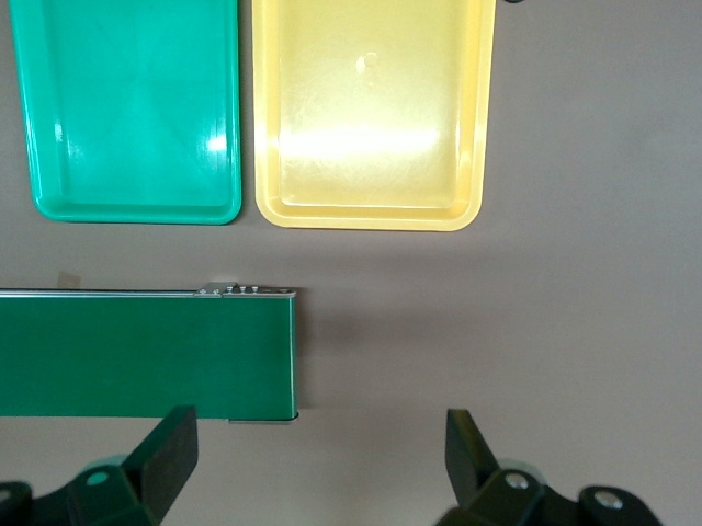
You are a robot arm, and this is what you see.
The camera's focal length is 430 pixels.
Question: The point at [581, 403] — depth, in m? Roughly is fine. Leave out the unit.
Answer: 0.57

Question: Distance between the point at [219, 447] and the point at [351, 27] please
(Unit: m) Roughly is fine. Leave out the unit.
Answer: 0.57

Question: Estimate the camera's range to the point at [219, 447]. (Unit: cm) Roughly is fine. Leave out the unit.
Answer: 59

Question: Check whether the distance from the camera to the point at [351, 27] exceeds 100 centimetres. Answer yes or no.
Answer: No

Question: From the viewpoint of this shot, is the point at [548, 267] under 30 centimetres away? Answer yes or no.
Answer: No

